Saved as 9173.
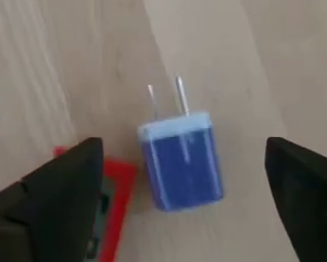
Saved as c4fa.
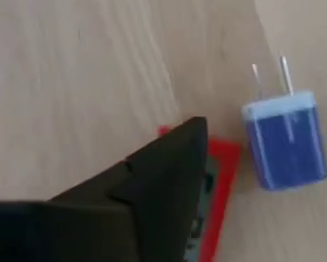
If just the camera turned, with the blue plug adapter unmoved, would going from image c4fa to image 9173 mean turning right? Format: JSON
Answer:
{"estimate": "yes"}
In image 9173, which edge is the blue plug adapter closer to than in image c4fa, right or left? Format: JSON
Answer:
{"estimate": "left"}
